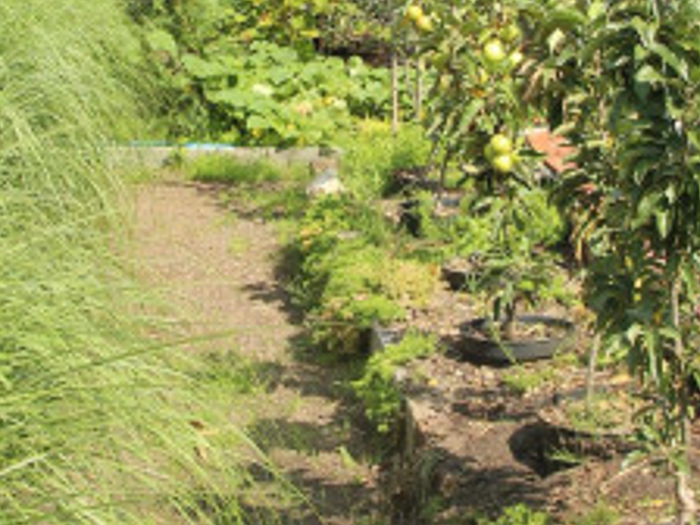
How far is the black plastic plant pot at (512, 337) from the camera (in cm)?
510.0
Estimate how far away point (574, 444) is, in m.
4.168
